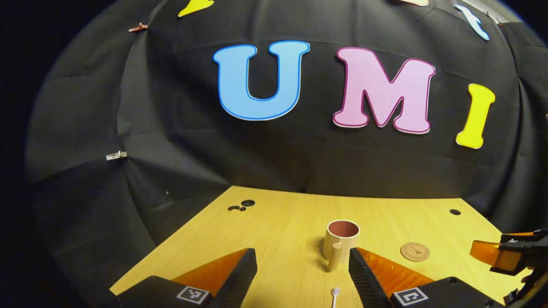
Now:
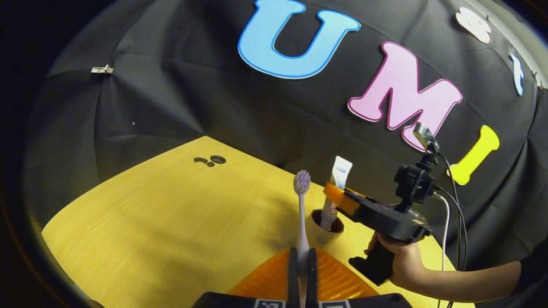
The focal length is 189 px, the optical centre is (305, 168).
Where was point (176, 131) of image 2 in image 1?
[206, 190]
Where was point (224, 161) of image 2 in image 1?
[254, 202]
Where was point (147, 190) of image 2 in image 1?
[198, 242]
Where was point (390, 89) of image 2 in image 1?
[363, 91]
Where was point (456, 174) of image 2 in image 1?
[467, 141]
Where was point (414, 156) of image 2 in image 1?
[416, 141]
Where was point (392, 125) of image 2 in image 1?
[381, 123]
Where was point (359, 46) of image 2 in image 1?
[318, 64]
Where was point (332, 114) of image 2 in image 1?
[324, 134]
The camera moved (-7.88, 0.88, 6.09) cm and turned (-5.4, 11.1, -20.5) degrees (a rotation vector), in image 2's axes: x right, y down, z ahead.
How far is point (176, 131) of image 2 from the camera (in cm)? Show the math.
In image 1: (206, 190)
Lens distortion: too large to triangulate
Depth by eye ≈ 56.1 cm
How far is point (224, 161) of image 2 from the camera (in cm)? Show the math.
In image 1: (254, 202)
Lens distortion: too large to triangulate
Depth by eye ≈ 56.5 cm
